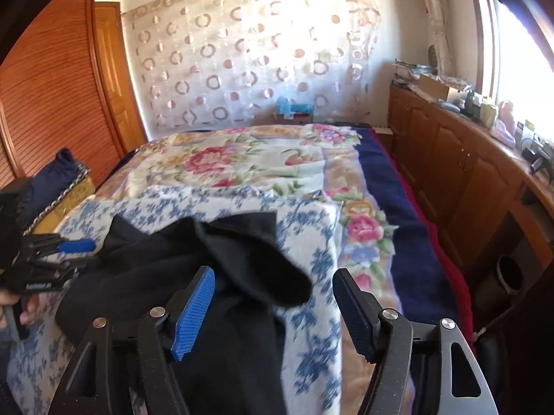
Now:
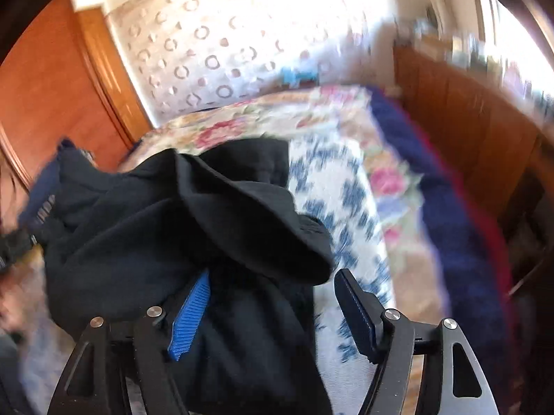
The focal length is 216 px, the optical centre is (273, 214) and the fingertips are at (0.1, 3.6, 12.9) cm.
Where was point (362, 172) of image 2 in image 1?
[333, 240]
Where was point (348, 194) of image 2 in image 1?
[317, 262]
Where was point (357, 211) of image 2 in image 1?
[322, 278]
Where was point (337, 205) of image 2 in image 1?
[307, 269]
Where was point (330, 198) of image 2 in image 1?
[303, 262]
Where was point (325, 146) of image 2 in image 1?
[305, 209]
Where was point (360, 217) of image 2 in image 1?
[324, 284]
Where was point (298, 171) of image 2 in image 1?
[277, 234]
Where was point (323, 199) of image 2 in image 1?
[297, 261]
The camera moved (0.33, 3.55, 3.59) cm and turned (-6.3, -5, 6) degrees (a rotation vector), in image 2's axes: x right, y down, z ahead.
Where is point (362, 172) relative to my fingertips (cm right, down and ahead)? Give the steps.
Match in image 1: (333, 240)
Lens distortion: too large to triangulate
Depth ≈ 18.6 cm
Right of the camera ≈ 8.2 cm
Down from the camera ≈ -3.8 cm
Offset = (right, down, depth) - fingertips = (8.2, -3.8, 18.6) - (0.1, 3.6, 12.9) = (8.1, -7.4, 5.7) cm
Is that point where the fingertips would close? no
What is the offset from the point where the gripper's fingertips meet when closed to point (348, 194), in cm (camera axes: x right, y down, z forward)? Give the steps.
Match in image 1: (317, 262)
Lens distortion: small
Corrected for the turn = (317, 262) rotated by (6.3, 5, -6) degrees = (340, 233)
Disparity in y = 233 - 194 = 39 px
Pixels from centre = 233 - 214 = 19 px
Depth = (focal length × move down - pixels from centre × move ahead) / disparity = (216 × 3.55 - 19 × 3.59) / 39 = (766.8 - 68.21) / 39 = 698.59 / 39 = 17.9 cm
Right of the camera ≈ 6.5 cm
Down from the camera ≈ -1.7 cm
Offset = (right, down, depth) - fingertips = (6.5, -1.7, 17.9) - (0.1, 3.6, 12.9) = (6.4, -5.3, 5.0) cm
Is that point where the fingertips would close? no
